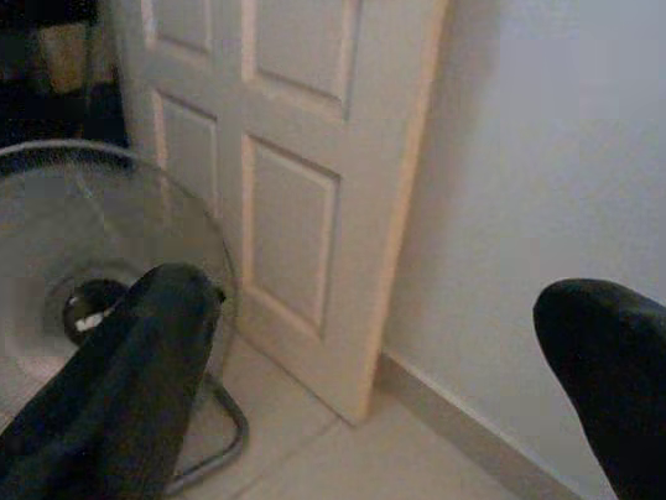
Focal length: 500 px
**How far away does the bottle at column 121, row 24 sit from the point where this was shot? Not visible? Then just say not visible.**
not visible

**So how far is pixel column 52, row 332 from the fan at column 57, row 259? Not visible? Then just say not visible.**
8.7 centimetres

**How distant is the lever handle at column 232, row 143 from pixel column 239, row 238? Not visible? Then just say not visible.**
not visible

